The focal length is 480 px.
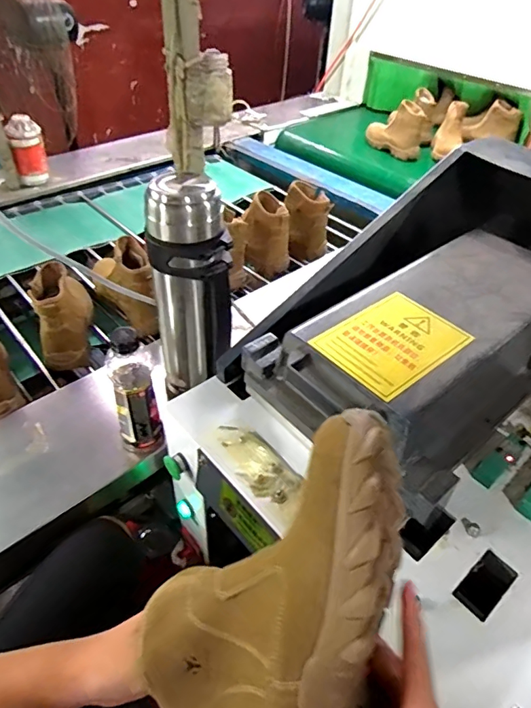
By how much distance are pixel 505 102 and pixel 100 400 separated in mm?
1880

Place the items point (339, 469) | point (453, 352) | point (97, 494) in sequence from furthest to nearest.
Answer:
point (97, 494), point (453, 352), point (339, 469)

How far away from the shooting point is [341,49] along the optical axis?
2124 mm

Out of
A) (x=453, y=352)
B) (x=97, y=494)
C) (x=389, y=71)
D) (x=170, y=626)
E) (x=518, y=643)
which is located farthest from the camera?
(x=389, y=71)

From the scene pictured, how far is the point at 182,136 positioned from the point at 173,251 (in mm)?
203

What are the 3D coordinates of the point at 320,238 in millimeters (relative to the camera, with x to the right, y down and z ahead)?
(149, -310, 1294)

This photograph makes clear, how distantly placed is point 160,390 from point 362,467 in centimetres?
70.1

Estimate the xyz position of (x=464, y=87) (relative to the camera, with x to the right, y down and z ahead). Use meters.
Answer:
(0.788, -1.051, 1.898)

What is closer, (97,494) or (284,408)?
(284,408)

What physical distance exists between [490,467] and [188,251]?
0.479 m

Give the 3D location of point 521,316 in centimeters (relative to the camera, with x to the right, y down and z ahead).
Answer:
(34.4, -5.1, 64.7)

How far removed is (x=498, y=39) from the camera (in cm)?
184.9

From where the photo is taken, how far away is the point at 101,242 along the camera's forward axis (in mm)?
1304

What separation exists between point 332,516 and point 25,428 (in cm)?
69.1

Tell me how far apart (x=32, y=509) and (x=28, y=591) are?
4.37 inches

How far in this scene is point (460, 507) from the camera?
57.9cm

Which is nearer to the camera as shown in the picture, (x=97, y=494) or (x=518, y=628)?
(x=518, y=628)

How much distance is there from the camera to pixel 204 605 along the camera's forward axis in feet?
1.175

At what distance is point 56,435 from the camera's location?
82.6 centimetres

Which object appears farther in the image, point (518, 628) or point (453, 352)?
point (453, 352)

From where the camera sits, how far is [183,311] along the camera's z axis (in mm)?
739

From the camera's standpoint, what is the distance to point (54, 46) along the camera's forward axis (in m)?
1.589

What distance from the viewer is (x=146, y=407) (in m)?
0.743
